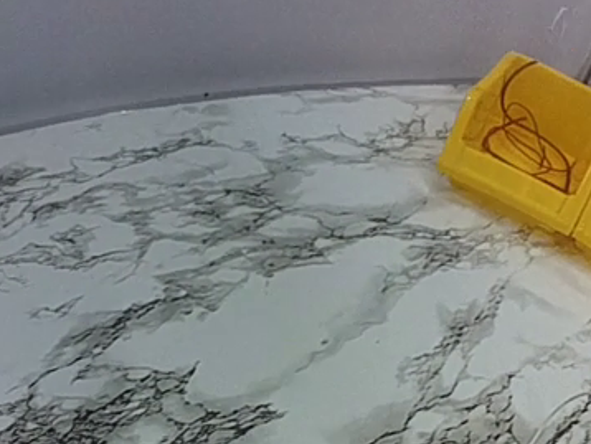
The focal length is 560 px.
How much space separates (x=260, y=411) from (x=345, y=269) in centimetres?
12.2

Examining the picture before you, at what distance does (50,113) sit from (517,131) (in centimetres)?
45.6

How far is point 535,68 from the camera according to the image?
49.8cm

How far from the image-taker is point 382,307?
35.5 cm

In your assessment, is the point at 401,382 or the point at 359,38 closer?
the point at 401,382

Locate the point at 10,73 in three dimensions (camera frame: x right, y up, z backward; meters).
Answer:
(-0.254, 0.140, -0.449)

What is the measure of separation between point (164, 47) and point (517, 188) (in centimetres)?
33.4

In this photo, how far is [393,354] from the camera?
329 mm

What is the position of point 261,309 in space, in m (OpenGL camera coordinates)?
(-0.021, -0.054, -0.342)

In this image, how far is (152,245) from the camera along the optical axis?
37.2cm

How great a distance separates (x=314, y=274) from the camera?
369 millimetres

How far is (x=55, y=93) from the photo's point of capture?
48.0 centimetres

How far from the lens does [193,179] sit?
428mm

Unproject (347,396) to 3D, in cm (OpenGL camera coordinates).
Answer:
(2.9, -9.9, -30.3)

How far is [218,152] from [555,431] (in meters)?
0.329

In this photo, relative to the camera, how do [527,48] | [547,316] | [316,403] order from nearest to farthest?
[316,403]
[547,316]
[527,48]

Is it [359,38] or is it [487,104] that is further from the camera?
[359,38]

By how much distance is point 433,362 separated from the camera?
32.7 cm

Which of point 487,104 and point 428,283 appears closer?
point 428,283

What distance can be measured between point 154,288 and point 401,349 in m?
0.161

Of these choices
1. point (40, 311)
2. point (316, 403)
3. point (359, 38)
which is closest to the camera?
point (316, 403)

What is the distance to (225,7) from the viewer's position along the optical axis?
1.607ft

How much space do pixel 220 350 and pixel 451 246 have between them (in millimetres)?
191
